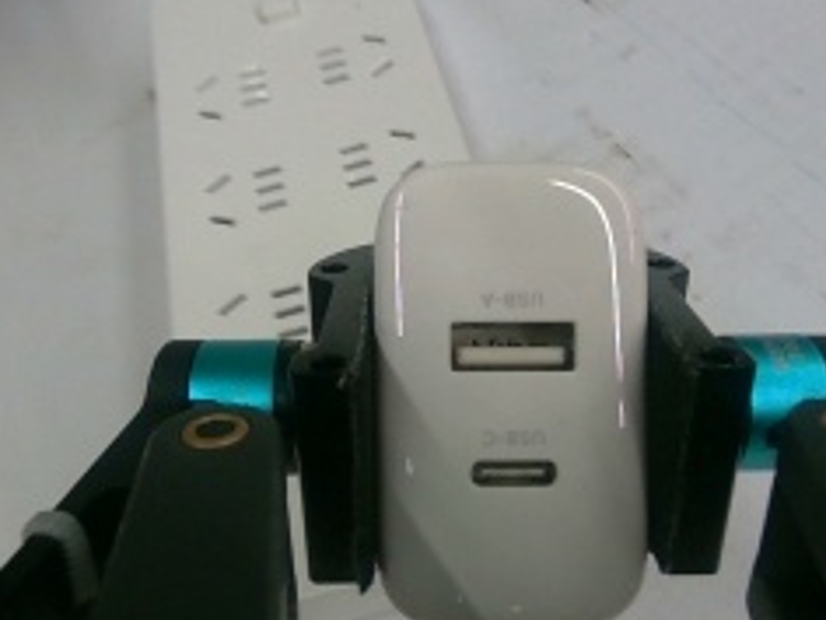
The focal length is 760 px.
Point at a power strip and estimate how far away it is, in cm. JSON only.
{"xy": [302, 103], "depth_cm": 22.6}
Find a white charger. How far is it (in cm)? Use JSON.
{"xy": [509, 253], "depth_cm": 9.5}
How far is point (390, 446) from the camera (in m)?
0.10
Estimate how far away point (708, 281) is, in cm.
21.5
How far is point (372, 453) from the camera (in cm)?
9.5
